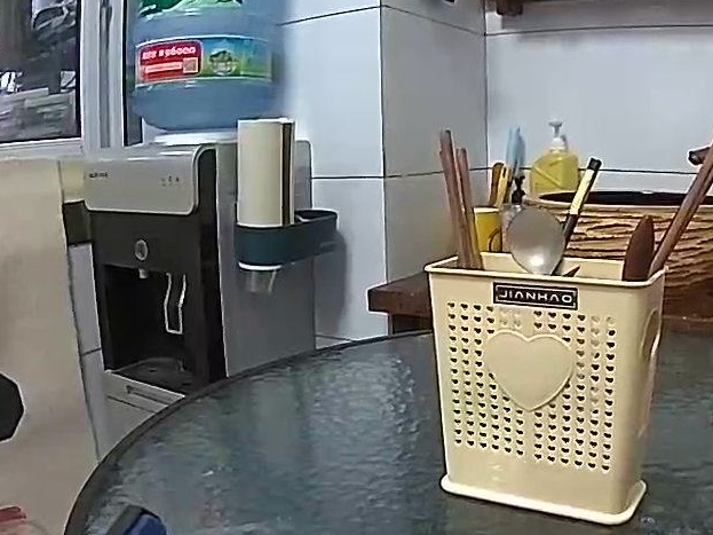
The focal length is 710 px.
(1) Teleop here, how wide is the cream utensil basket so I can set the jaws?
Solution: about 13.6 cm
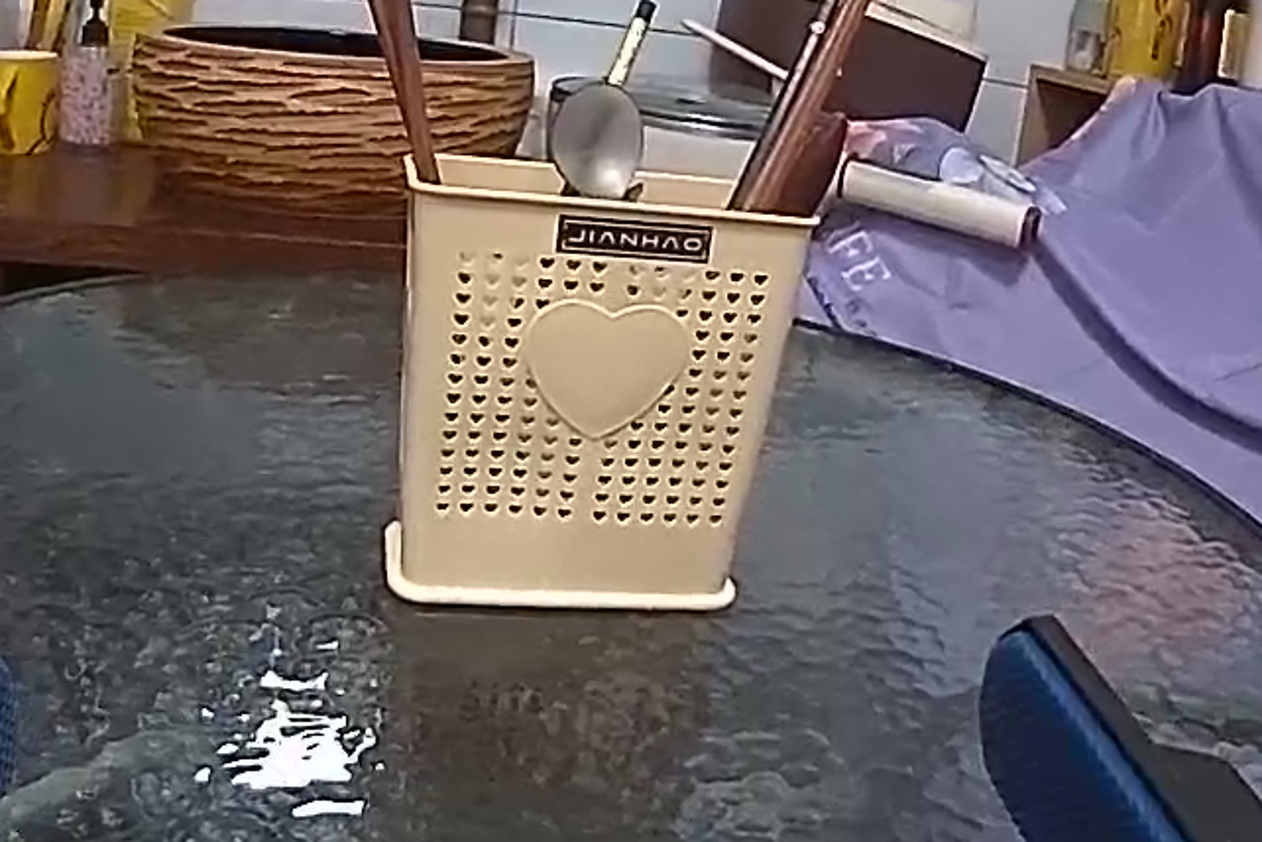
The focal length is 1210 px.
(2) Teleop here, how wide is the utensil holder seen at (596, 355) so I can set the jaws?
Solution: about 13.3 cm
